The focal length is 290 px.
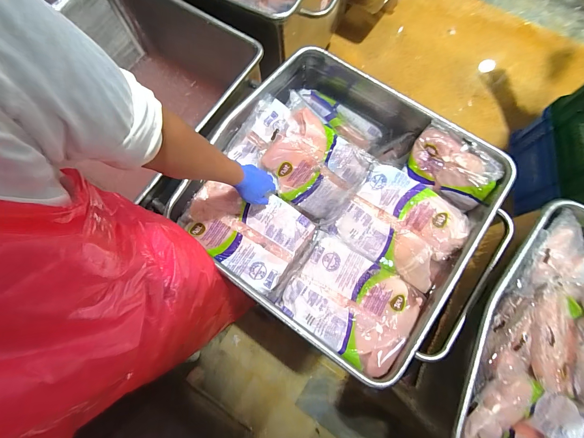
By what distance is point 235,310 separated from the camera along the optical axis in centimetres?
97.8

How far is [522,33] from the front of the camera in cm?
166.3

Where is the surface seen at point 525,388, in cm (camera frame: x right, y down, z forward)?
(49.9, 36.3, 61.4)

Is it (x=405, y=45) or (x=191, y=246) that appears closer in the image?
(x=191, y=246)

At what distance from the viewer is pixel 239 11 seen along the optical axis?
3.068 feet

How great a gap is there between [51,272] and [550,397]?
2.985ft

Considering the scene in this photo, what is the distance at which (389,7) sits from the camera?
1.689m

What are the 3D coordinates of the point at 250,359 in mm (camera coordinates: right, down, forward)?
(-180, 614, 1253)

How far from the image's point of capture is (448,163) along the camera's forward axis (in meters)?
0.772

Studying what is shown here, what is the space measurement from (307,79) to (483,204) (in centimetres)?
62.5

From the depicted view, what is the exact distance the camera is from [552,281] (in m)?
0.672

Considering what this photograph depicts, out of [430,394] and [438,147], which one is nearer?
[438,147]

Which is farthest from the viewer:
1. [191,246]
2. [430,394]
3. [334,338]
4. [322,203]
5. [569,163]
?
[569,163]

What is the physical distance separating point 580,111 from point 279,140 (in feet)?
3.959

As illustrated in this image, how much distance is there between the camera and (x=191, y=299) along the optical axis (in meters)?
0.570

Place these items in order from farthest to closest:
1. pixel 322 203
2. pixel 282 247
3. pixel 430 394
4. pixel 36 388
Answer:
1. pixel 430 394
2. pixel 322 203
3. pixel 282 247
4. pixel 36 388

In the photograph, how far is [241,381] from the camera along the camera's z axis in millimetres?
1232

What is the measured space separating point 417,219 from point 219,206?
1.639 ft

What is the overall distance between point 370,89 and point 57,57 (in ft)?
2.680

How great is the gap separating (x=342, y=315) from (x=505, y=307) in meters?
0.400

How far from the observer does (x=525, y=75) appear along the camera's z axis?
1.581m

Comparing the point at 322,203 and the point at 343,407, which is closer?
the point at 322,203

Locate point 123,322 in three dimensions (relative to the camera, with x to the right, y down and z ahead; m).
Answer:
(-0.166, 0.102, 0.282)
